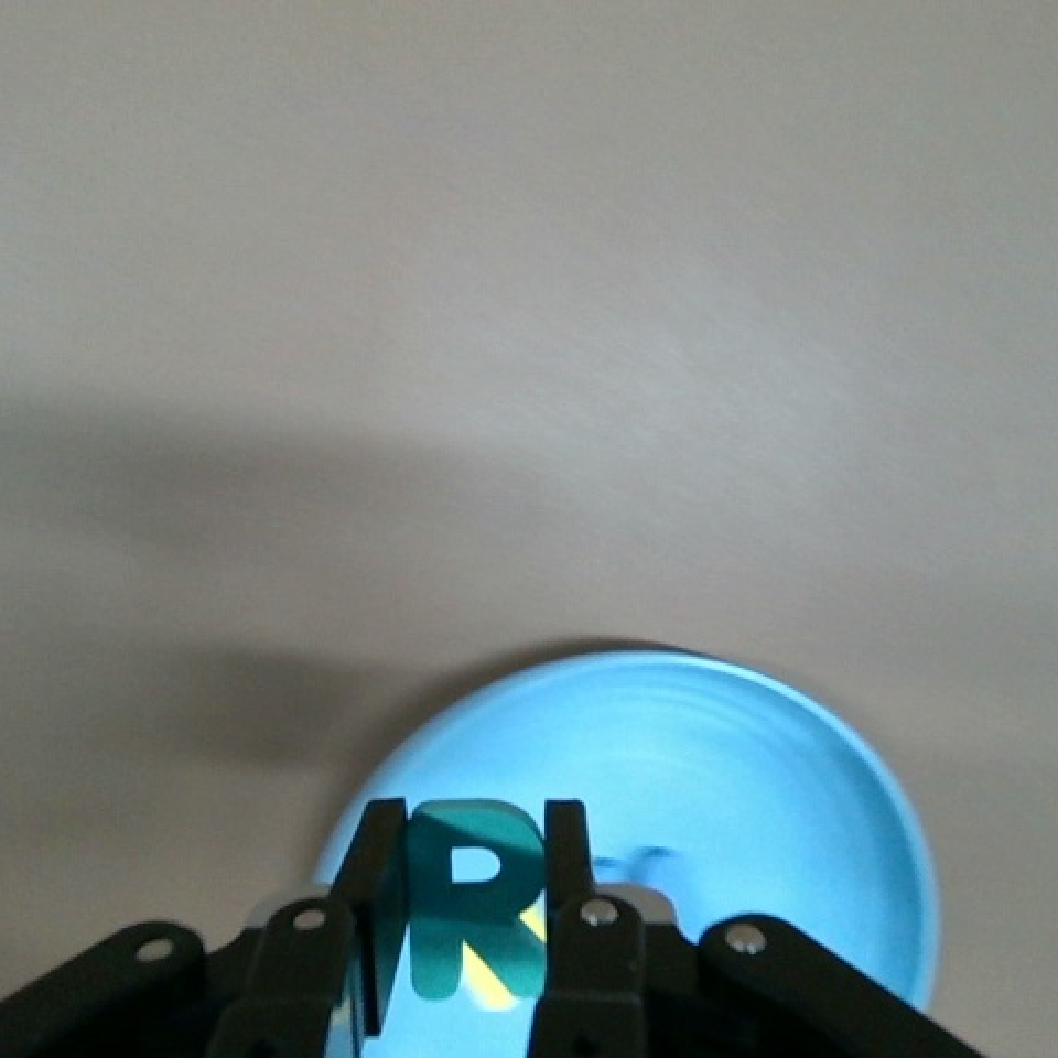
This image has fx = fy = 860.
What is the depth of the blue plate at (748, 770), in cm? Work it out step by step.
Real span ≈ 16.9 cm
Edge pixels: (405, 744), (929, 856)
Span in the image = √((929 − 405)² + (856 − 744)²) = 536 px
Depth = focal length × real span ÷ span in the image = 860 × 16.9 ÷ 536 = 27.1 cm
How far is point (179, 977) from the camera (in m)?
0.10
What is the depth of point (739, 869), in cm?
28.4
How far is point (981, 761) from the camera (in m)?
0.29
